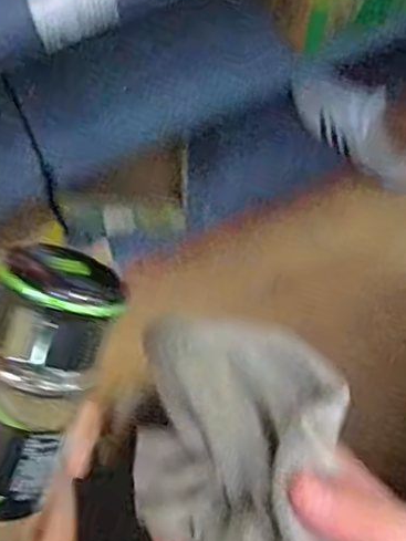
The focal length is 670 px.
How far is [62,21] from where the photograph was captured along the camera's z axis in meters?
0.55

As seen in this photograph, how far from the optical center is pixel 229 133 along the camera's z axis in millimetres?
1094

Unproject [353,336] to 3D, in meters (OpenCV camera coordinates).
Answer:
(0.306, 0.135, 1.392)

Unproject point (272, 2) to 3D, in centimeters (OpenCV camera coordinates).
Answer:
(8.3, -31.8, 79.5)

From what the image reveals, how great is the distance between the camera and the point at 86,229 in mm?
1141

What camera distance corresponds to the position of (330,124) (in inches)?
47.18

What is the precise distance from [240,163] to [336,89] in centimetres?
20.7

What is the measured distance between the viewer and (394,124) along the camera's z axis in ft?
3.87

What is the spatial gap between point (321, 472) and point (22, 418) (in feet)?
0.32

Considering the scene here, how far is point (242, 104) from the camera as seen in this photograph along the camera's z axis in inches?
40.76

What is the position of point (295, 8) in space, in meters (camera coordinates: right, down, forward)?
(0.112, -0.318, 0.813)

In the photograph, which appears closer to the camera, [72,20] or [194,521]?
[194,521]

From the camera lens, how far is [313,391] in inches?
9.61

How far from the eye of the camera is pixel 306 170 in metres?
1.25

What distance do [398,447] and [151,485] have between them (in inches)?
49.40

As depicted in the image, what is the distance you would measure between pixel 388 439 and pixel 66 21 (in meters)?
1.15

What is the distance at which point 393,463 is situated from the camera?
4.667 ft

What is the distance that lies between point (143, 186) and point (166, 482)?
0.88 meters

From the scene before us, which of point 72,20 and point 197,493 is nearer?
point 197,493

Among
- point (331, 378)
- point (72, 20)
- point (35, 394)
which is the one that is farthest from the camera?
point (72, 20)

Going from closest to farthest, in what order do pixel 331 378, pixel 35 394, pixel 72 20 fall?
pixel 35 394 < pixel 331 378 < pixel 72 20

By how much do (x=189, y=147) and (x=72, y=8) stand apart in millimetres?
537

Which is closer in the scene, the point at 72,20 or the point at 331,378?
the point at 331,378
